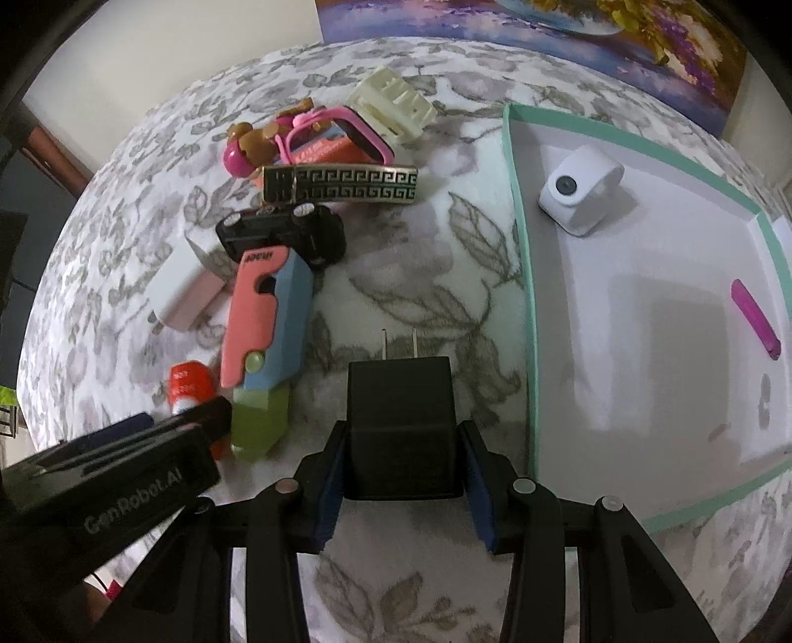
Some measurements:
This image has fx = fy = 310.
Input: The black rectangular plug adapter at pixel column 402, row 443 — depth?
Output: 99 mm
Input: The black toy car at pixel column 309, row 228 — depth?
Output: 128 mm
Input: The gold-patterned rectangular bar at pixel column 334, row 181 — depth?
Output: 128 mm
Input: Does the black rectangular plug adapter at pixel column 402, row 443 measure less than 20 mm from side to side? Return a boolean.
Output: False
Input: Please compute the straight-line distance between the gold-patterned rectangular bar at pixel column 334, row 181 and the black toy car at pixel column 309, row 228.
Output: 27 mm
